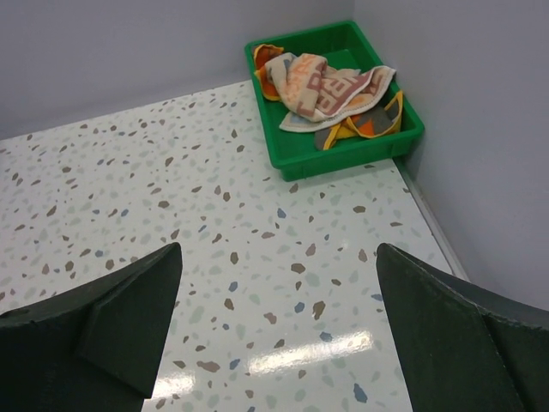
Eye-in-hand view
Determine whether the surface at x=198, y=361 or the surface at x=444, y=398 is closer to the camera.
=> The surface at x=444, y=398.
The surface at x=504, y=267 — depth? Roughly is fine.
=> 0.40m.
Need to know how much deeper the surface at x=129, y=41 is than the surface at x=417, y=286. Roughly is fine.
=> 0.57m.
